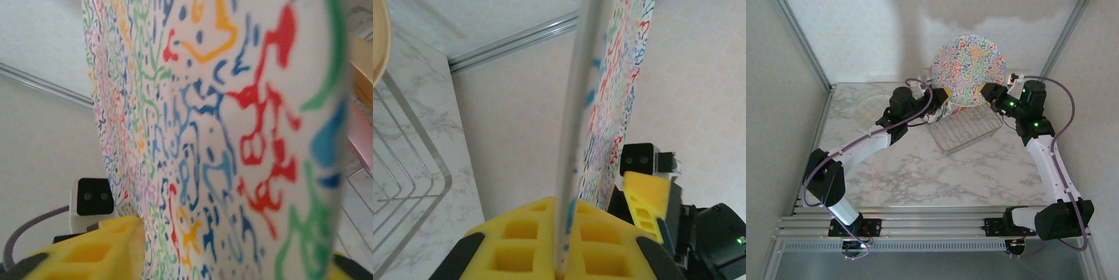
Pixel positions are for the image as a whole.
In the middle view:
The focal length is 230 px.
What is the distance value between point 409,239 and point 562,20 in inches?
24.27

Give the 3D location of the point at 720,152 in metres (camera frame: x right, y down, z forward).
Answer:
(0.410, 0.033, 0.574)

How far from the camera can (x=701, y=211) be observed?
272 millimetres

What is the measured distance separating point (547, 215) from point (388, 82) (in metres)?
0.518

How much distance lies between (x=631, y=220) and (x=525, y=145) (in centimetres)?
47.4

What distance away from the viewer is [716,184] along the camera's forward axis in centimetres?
57.2

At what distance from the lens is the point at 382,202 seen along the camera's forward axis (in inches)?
14.55

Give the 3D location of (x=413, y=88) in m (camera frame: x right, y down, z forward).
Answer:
(-0.324, -0.111, 0.503)

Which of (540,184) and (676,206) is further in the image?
(540,184)

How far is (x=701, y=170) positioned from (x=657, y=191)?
0.502 meters

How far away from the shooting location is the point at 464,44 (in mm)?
647

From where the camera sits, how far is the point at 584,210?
8.0cm

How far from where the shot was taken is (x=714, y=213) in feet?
0.846

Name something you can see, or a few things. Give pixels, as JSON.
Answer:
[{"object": "yellow plate", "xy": [378, 40]}]

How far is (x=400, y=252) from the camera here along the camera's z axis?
37.7 centimetres

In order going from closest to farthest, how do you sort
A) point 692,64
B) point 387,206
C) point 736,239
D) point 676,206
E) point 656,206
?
point 656,206 → point 676,206 → point 736,239 → point 387,206 → point 692,64

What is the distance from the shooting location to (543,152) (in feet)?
2.167
